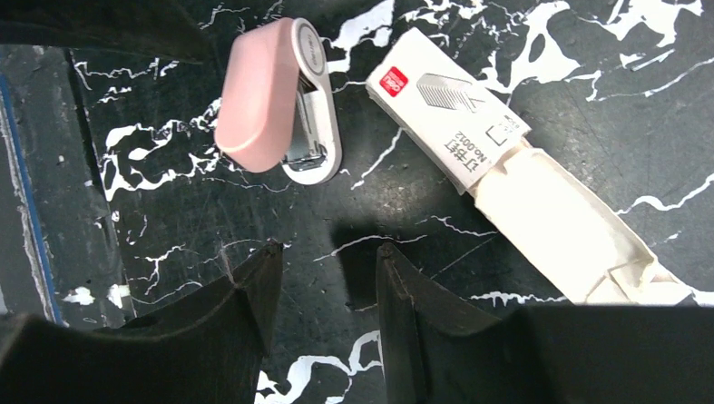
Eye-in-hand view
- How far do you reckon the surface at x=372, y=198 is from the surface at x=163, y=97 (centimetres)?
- 12.9 cm
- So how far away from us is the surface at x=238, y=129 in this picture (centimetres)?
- 12.9 cm
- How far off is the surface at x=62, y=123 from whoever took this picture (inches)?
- 9.7 in
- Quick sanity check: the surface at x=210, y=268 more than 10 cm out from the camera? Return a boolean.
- true
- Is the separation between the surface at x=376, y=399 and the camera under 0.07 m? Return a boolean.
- false
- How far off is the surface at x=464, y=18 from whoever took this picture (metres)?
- 0.151 m
